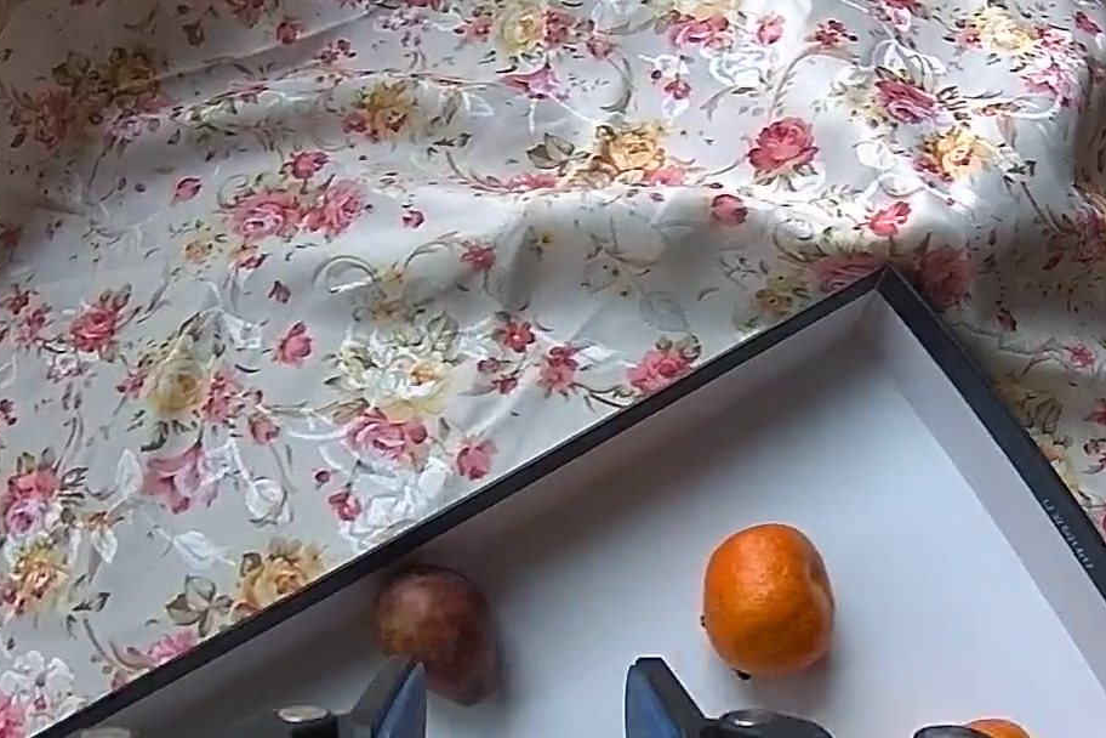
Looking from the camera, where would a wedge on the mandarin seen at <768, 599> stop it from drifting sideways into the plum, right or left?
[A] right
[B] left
[B]
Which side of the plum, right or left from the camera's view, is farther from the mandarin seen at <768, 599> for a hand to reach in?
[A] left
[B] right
[A]
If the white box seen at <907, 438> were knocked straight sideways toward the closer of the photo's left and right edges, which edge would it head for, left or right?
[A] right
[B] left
[A]
